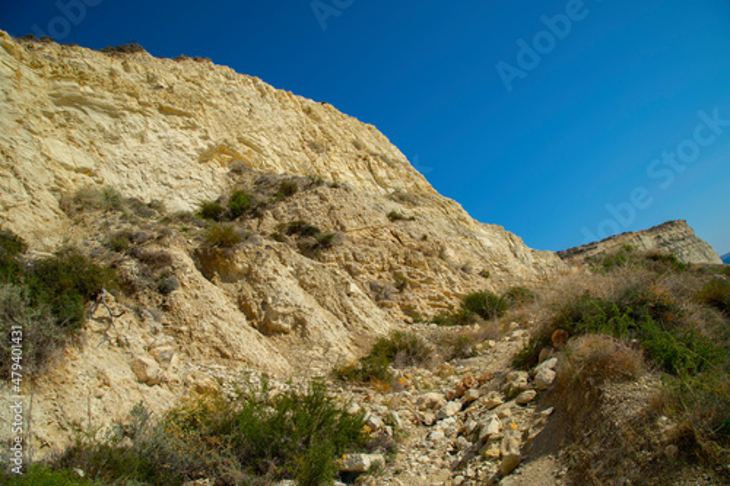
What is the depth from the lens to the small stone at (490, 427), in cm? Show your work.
Edges: (478, 437), (500, 425)
Physical size across the view ~ 27.6 cm
Apparent size = sqrt((500 - 478)**2 + (437 - 425)**2) = 25 px
Focal length ~ 380 px
Distance from the camera = focal length * physical size / apparent size = 380 * 27.6 / 25 = 419.5 cm
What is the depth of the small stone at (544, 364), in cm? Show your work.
Edges: (534, 371), (557, 358)
Physical size across the view ~ 32.9 cm
Apparent size = sqrt((557 - 534)**2 + (371 - 358)**2) = 26 px
Distance from the camera = focal length * physical size / apparent size = 380 * 32.9 / 26 = 480.8 cm
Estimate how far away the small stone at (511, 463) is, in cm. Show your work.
Edges: (508, 454), (508, 474)
Physical size across the view ~ 18.6 cm
Apparent size = 474 - 454 = 20 px
Distance from the camera = focal length * physical size / apparent size = 380 * 18.6 / 20 = 353.4 cm
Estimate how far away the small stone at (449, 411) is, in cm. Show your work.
Edges: (438, 419), (459, 401)
Physical size across the view ~ 39.6 cm
Apparent size = sqrt((459 - 438)**2 + (419 - 401)**2) = 28 px
Distance from the camera = focal length * physical size / apparent size = 380 * 39.6 / 28 = 537.4 cm
